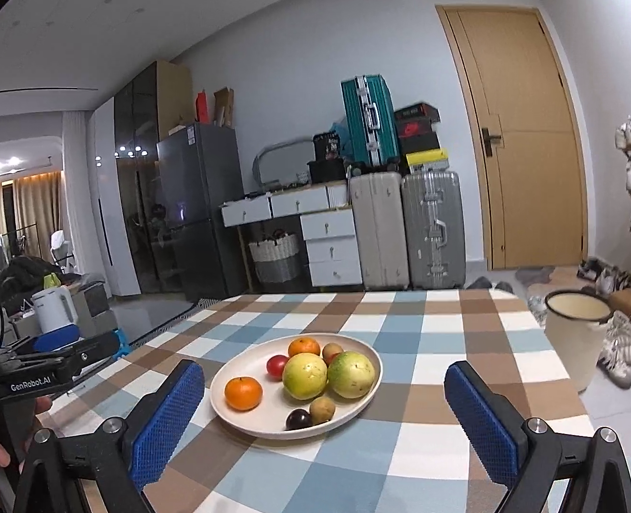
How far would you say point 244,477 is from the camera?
0.634ft

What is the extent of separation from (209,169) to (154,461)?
7.621ft

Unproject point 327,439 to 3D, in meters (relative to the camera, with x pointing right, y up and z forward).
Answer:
(0.010, -0.168, 0.234)

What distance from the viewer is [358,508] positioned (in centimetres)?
15.1

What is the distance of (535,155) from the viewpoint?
5.487 feet

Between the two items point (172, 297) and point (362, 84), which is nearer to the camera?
point (362, 84)

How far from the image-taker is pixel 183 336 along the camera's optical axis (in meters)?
0.53

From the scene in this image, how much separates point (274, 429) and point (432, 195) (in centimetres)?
157.6

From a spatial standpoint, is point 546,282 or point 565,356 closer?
point 565,356

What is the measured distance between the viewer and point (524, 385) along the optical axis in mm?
234

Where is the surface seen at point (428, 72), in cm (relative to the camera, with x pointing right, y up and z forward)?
(83.7, 143.6, 180.9)

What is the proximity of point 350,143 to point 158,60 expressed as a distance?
211.8cm

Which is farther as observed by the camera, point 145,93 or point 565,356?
point 145,93

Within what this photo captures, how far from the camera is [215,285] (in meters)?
2.27

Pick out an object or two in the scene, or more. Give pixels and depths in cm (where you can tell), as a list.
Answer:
- cream plate (234, 417)
- cream bucket (576, 329)
- yellow-green guava (303, 376): 27.8 cm
- checked tablecloth (359, 485): 17.4 cm
- dark plum (299, 418): 23.5 cm
- greener guava (351, 374): 27.0 cm

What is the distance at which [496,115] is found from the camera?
171.5 centimetres

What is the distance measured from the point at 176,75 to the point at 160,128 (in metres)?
0.68

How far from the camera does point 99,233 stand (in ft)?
9.35
